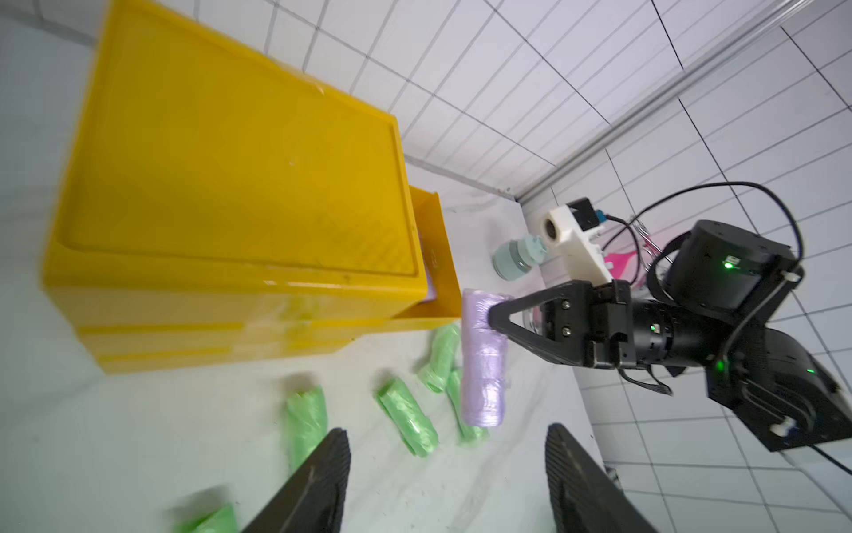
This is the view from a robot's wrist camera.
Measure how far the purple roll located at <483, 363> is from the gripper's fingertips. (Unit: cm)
Approx. 16.7 centimetres.
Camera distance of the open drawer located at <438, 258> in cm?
Approx. 41.9 centimetres.
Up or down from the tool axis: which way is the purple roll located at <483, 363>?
Down.
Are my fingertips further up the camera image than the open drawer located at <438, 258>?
No.
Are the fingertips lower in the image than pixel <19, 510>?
No.
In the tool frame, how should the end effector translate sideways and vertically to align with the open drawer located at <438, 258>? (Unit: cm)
0.2 centimetres to the left, 9.1 centimetres down.
